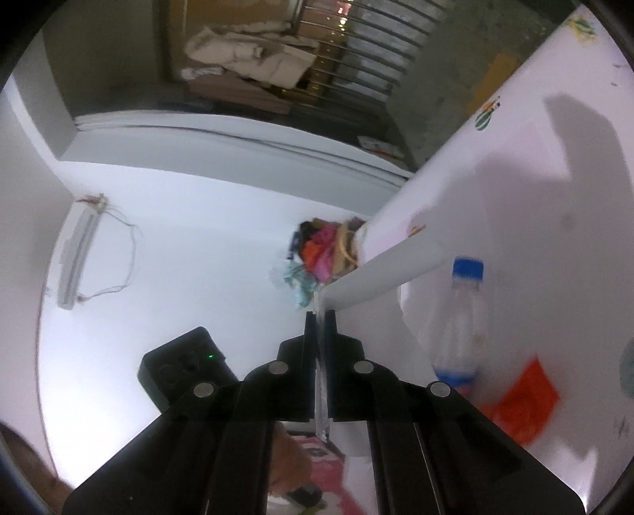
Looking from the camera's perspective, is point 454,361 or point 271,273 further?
point 271,273

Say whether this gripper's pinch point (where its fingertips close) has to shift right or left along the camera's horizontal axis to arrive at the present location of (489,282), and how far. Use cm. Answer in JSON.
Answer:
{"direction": "right", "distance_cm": 19.0}

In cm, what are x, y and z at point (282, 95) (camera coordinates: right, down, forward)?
(-35.7, -145.0, 174.7)

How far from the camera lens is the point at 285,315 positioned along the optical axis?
5.700ft

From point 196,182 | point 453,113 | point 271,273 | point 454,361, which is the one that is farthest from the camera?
point 271,273

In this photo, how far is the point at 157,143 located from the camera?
1223 millimetres

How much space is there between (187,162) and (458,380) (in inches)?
63.71

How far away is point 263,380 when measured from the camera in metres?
0.08

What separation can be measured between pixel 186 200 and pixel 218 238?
0.41 m

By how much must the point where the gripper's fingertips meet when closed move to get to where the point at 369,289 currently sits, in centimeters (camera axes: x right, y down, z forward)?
(2.4, -2.2, 0.0)

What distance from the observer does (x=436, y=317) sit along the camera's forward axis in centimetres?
31.7

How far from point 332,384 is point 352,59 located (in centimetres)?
252.9

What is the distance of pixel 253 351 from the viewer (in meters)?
1.64

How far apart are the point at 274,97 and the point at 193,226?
48.16 inches

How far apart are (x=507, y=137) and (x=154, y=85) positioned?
10.917 ft

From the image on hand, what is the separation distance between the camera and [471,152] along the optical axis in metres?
0.28

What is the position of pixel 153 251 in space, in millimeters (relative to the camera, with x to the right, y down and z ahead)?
(-1395, -88, 1668)

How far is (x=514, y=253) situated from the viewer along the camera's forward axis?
20.4 centimetres

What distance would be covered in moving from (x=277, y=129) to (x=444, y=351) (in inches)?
55.37

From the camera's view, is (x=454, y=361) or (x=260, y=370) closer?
(x=260, y=370)

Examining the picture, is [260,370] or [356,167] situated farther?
[356,167]

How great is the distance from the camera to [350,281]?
5.18 inches

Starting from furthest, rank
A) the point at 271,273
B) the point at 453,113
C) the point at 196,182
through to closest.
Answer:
the point at 271,273 > the point at 196,182 > the point at 453,113

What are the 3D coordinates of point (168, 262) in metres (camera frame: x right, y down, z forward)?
(-1.239, 0.003, 1.677)

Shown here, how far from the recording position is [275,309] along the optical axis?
5.699 ft

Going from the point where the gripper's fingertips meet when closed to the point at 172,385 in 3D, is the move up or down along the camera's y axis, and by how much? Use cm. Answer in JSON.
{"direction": "down", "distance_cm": 7.0}

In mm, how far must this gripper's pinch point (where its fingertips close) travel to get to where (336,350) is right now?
33
